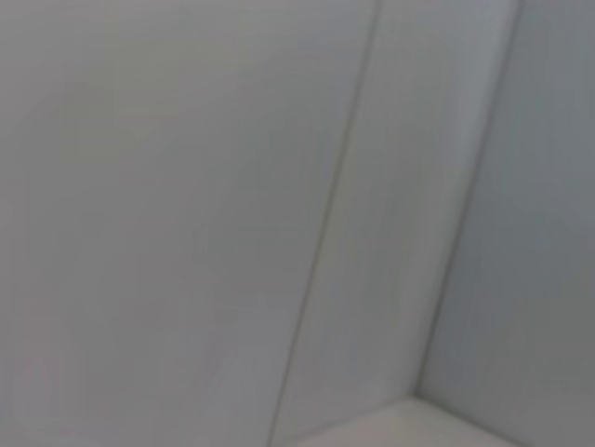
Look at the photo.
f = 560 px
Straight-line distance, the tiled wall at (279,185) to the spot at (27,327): 22.9cm.
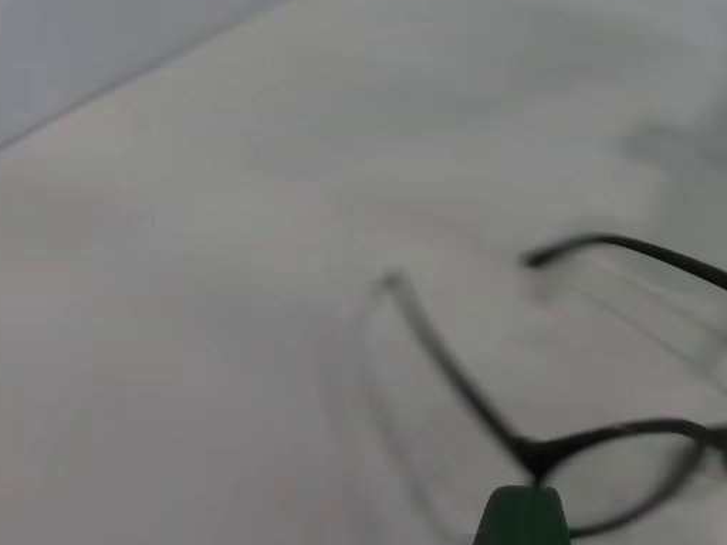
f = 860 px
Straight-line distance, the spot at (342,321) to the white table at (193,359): 6.4cm.
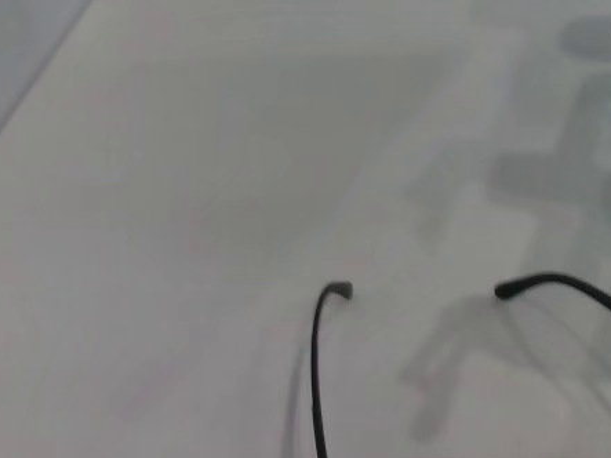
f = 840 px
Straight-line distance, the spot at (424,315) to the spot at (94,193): 20.7cm.
